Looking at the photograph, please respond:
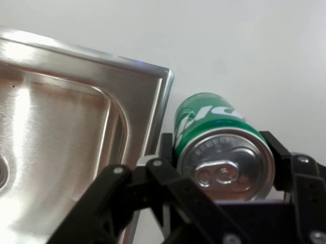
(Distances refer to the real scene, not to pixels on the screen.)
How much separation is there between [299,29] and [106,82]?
196 millimetres

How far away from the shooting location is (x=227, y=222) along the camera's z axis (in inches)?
2.94

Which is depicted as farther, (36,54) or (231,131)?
(36,54)

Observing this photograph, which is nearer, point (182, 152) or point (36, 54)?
point (182, 152)

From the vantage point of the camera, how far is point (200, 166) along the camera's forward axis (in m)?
0.14

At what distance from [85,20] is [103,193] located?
192mm

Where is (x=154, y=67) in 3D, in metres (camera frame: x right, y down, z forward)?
(-0.008, -0.054, 0.243)

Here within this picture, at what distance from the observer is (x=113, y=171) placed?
0.387 feet

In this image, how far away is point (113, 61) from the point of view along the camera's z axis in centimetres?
24.2

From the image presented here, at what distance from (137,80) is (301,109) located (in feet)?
0.57

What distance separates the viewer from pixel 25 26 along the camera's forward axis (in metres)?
0.24

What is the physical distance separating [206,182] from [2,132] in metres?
0.34

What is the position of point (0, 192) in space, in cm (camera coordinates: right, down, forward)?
(-24.3, 10.6, 38.1)

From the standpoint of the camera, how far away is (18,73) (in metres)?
0.34

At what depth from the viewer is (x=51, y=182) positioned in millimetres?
374

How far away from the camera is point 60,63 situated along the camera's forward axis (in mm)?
243

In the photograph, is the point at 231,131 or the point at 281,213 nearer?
the point at 281,213
